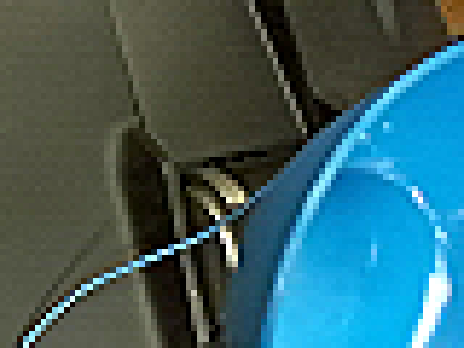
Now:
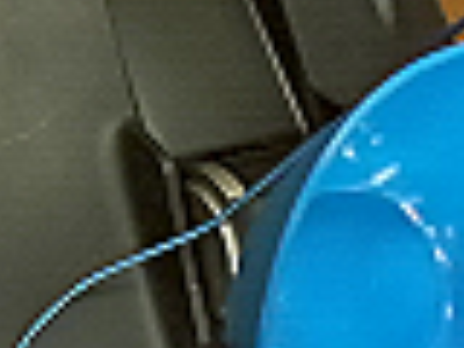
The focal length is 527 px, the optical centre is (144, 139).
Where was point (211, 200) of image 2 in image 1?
[212, 205]
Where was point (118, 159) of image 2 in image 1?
[120, 163]
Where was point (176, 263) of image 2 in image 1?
[176, 269]
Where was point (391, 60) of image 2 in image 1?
[394, 64]
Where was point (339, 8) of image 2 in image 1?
[341, 15]
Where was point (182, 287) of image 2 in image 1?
[182, 292]
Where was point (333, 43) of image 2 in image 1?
[335, 50]
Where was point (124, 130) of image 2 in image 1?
[126, 134]
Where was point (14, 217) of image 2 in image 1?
[15, 220]
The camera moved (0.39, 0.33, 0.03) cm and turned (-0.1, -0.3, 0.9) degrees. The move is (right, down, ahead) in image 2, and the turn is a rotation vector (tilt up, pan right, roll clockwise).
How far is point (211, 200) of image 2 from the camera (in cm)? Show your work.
Same point in image 1: (212, 205)
Lens distortion: small
Corrected for the turn = (212, 205) rotated by (0.1, 0.3, -0.9) degrees = (216, 203)
Shift in x = 216 − 211 = 5 px, too small to triangulate
Depth ≈ 37.7 cm
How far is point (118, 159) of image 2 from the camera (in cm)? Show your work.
Same point in image 1: (120, 163)
Lens distortion: small
Corrected for the turn = (120, 163) rotated by (0.1, 0.3, -0.9) degrees = (123, 162)
Shift in x = 123 − 118 = 5 px, too small to triangulate
Depth ≈ 44.1 cm
